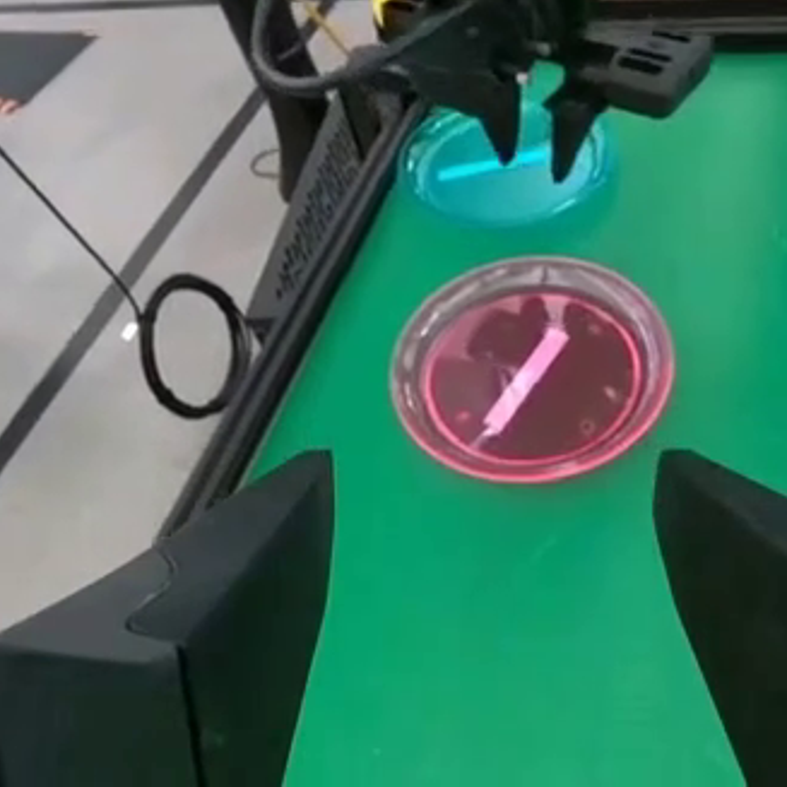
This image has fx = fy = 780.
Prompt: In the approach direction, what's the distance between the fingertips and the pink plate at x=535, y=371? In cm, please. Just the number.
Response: 31.9

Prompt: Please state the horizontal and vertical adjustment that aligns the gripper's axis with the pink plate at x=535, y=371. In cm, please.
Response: right 5.0 / down 10.1

